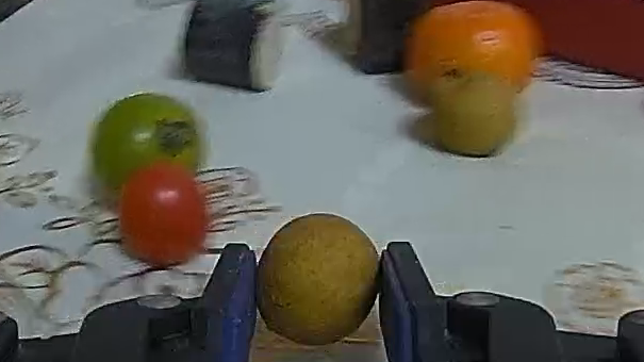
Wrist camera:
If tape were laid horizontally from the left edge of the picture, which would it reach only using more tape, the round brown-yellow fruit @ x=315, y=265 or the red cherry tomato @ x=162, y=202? the round brown-yellow fruit
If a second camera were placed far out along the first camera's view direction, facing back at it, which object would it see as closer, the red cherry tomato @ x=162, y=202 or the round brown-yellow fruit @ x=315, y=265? the red cherry tomato
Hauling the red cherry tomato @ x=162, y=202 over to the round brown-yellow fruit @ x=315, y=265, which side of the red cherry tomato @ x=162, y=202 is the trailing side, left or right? left
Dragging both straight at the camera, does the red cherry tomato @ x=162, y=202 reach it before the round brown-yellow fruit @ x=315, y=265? no
